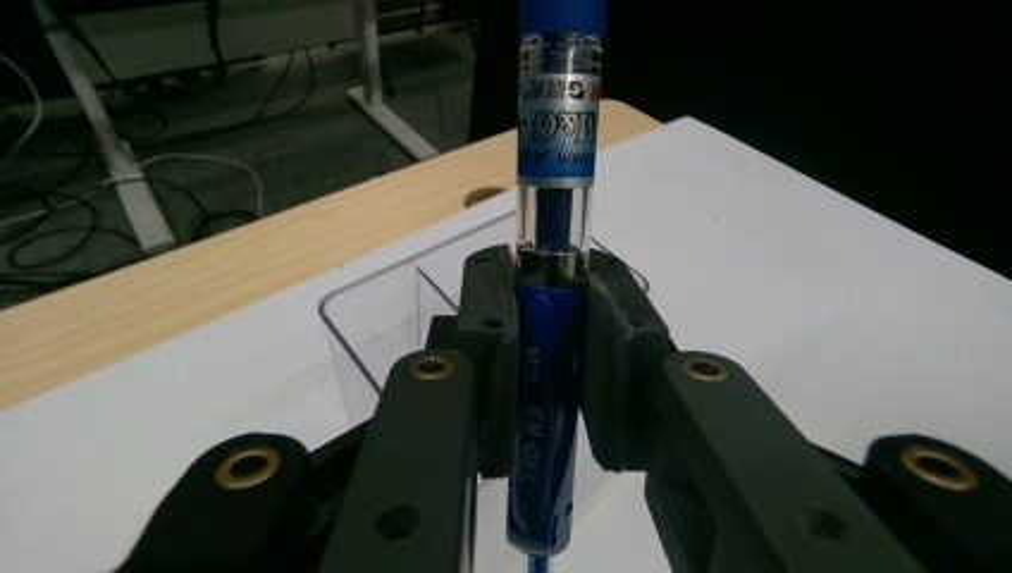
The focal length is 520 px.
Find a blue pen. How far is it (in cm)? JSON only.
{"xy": [538, 488], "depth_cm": 10.1}
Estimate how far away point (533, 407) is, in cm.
9.8
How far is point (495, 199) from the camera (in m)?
0.40
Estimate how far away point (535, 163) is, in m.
0.09
